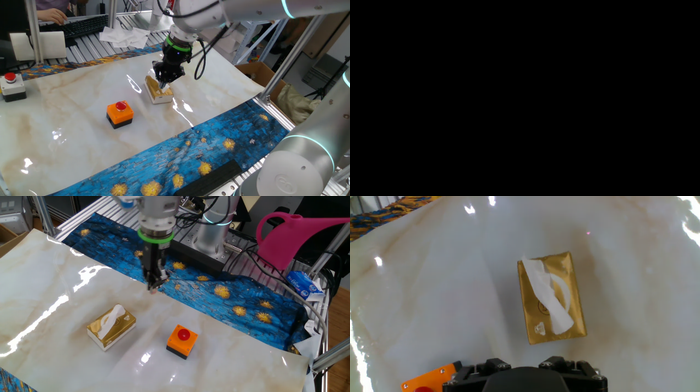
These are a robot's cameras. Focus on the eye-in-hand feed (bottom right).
Estimate how far from the lens the box at 572,309 is.
It's roughly 0.373 m from the lens.

Camera distance of point 426,258?
About 0.476 m.

how far away is point 575,239 from the camera in this shot
It's roughly 0.443 m from the lens.

How far back from the lens is point 473,325?
Somewhere near 0.449 m.

How far back from the lens is point 507,281?
The camera is 0.450 m from point 507,281.

Less than 0.2 m between the lens and point 649,368?
no

Along the viewing direction, how far away is point 428,373?
It's roughly 0.384 m from the lens.

